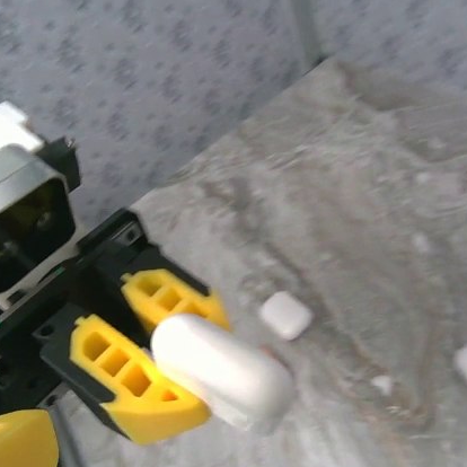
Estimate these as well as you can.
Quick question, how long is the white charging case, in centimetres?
6.0 centimetres
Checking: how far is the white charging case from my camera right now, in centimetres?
15.9 centimetres
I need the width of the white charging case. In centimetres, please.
2.6 centimetres
